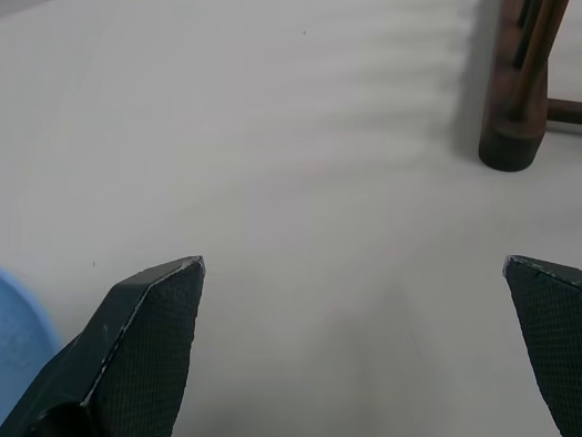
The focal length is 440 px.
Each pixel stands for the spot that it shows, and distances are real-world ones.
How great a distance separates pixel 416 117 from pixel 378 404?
5.65 inches

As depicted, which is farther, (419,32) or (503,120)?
(419,32)

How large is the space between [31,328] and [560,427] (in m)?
0.158

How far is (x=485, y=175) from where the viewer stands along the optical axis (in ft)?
0.614

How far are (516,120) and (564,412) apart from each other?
0.440 feet

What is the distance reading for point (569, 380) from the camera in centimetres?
7.4

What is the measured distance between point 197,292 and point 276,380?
48 mm

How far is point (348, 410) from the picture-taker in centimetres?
12.6

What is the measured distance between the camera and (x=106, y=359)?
0.061m

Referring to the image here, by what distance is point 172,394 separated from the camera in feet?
0.263

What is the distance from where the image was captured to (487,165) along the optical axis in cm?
19.0

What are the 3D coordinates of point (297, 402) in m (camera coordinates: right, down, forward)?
(0.002, 0.054, 0.127)

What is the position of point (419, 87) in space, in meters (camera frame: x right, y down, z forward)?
(0.068, -0.070, 0.231)

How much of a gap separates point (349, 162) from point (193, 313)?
0.123 meters

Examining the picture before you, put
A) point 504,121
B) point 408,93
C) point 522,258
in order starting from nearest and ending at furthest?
1. point 522,258
2. point 504,121
3. point 408,93

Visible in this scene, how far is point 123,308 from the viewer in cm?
7.1

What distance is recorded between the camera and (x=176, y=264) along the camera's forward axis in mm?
96

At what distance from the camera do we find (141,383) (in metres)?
0.068

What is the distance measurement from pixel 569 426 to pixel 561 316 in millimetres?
20

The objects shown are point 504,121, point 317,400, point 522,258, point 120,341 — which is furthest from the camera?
point 504,121

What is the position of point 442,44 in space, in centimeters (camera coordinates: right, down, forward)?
(8.9, -10.2, 25.5)

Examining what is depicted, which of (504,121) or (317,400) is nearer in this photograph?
(317,400)

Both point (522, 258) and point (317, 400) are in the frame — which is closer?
point (522, 258)
